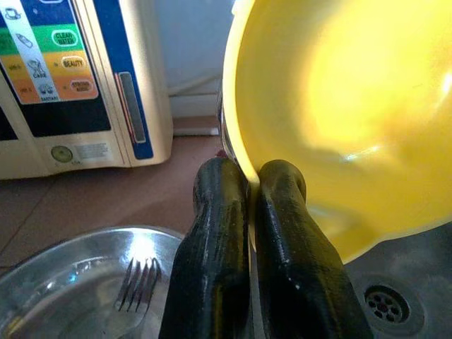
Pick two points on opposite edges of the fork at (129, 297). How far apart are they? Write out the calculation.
Physical size ≈ 2.4 cm
Endpoints: (118, 293), (149, 305)
Size in pixels = √((149 − 118)² + (305 − 293)²) = 33 px
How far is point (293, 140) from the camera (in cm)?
13.5
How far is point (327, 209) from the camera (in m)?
0.130
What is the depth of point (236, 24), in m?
0.075
